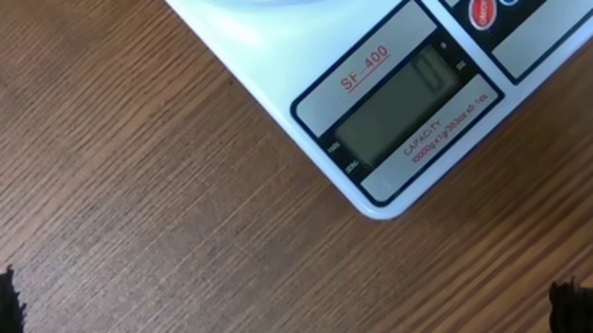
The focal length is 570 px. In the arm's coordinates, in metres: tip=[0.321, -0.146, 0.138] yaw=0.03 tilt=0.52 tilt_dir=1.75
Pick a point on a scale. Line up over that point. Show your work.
Scale: at (389, 53)
Spot straight below the gripper: (325, 210)
Error right in the picture ≈ 0.025 m
Error up in the picture ≈ 0.064 m
Picture right, in the arm's axes = (cos(yaw), sin(yaw)) = (cos(0.03), sin(0.03)) = (1.000, 0.030)
Picture up, in the arm's axes = (-sin(yaw), cos(yaw)) = (-0.030, 1.000)
Move = error right × picture right + error up × picture up = 0.025 × (1.000, 0.030) + 0.064 × (-0.030, 1.000) = (0.023, 0.065) m
Target = tip + move = (0.321, -0.146) + (0.023, 0.065) = (0.344, -0.081) m
Distance to move = √(0.023² + 0.065²) = 0.069 m
Lined up before moving (within 0.02 m)? 0.069 ≥ 0.02, so no
